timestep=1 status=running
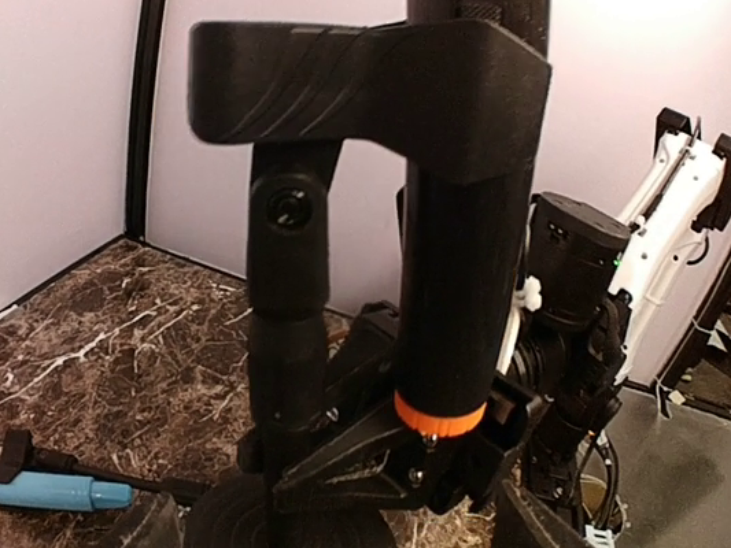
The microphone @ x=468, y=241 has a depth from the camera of 4.7 in.
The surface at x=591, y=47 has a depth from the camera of 21.2 in.
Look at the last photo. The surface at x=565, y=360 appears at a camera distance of 10.6 in.
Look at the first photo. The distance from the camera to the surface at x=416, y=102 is 3.8 in.
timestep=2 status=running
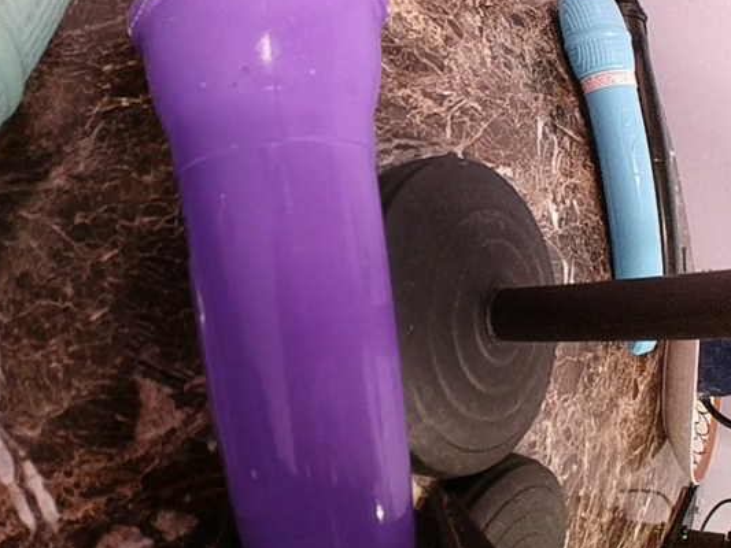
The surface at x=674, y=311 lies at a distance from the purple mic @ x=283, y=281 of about 3.8 in.
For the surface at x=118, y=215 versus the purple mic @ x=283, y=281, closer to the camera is the purple mic @ x=283, y=281.
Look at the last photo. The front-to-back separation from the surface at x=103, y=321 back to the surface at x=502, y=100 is 4.4 in.
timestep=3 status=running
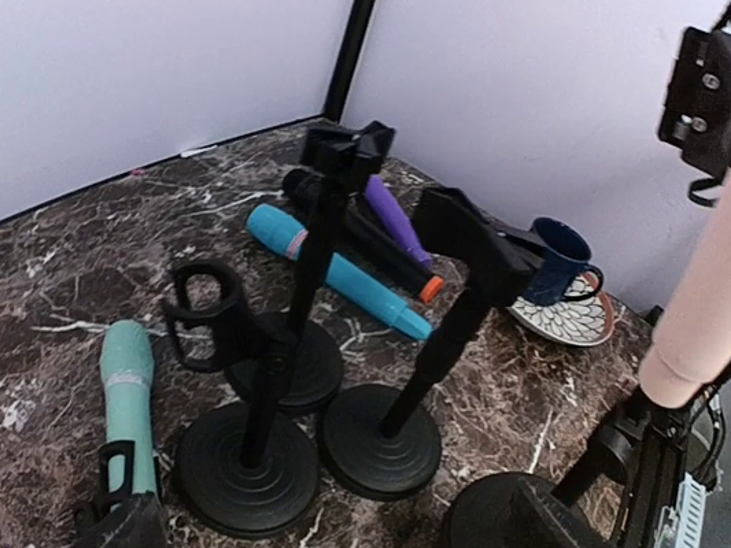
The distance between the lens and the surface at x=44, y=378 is 12.7 in.
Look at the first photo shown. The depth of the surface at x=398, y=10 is 22.9 in.
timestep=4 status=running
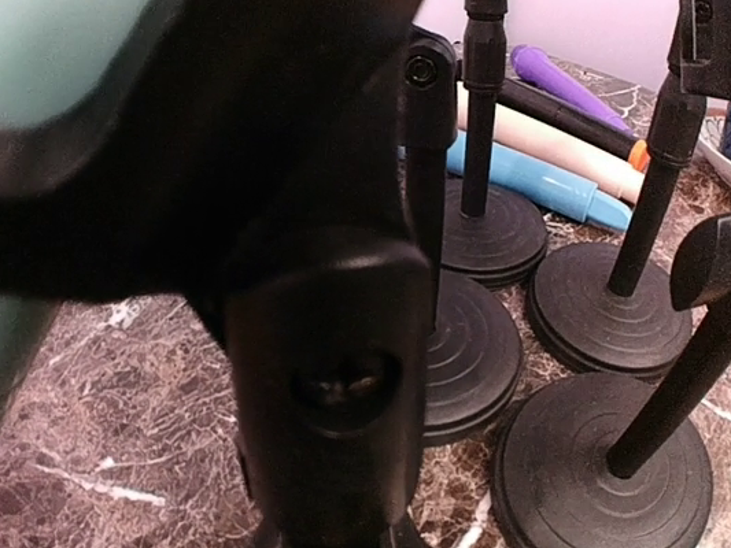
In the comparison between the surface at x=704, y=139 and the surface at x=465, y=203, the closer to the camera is the surface at x=465, y=203.
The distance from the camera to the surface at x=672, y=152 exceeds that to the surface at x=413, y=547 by 4.3 in.
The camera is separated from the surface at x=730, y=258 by 3.2 in.
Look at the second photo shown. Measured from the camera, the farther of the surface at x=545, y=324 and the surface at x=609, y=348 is the surface at x=609, y=348.
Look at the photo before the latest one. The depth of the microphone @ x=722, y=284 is 4.6 in.
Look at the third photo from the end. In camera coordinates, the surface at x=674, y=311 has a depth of 3.9 in.
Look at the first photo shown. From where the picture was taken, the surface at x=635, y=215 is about 13.0 in away.
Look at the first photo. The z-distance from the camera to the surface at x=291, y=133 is 3.8 in.
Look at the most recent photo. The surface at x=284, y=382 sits 2.2 in from the camera.
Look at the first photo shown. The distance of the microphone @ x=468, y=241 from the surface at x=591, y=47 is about 23.1 in.
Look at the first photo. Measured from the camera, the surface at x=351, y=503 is 6.6 in away.
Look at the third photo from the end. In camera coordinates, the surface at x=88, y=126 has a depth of 3.5 in.
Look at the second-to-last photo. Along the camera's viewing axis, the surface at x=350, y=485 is 13.5 in out.
